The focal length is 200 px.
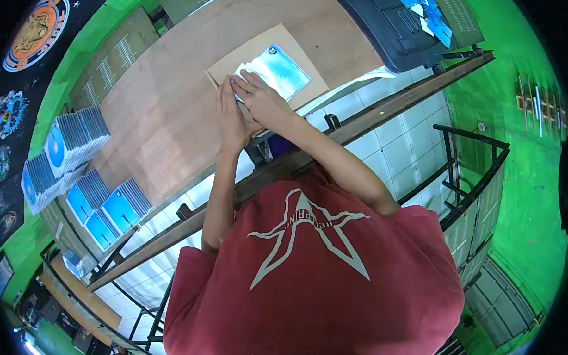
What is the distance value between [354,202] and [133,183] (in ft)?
2.002

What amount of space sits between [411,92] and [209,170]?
2.136 ft

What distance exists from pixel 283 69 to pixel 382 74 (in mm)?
315

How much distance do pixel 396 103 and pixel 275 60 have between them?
0.370 m

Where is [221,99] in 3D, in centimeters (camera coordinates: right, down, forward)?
(-13.3, -17.0, 38.3)

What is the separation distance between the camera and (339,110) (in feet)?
4.067

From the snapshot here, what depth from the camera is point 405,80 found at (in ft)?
4.015

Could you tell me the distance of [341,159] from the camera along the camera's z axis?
36.3 centimetres

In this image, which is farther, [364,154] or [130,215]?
[364,154]

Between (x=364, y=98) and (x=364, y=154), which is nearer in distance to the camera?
(x=364, y=98)

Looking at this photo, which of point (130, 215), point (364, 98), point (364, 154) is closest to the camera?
point (130, 215)

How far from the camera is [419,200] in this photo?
62.13 inches

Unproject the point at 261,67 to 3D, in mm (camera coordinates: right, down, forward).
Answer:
(-47, -241, 376)

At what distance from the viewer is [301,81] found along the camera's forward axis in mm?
393

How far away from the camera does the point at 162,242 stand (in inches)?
21.75

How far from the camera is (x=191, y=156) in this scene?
1.586 ft

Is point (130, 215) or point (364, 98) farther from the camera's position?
point (364, 98)

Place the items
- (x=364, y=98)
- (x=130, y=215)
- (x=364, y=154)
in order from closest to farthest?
1. (x=130, y=215)
2. (x=364, y=98)
3. (x=364, y=154)

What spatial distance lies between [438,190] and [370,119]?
1.896 meters

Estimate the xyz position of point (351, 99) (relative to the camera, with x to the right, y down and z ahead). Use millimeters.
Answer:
(469, -544, 1217)

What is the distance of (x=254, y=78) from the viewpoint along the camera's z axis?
1.178 feet

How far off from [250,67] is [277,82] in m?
0.070

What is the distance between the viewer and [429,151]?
4.780 feet
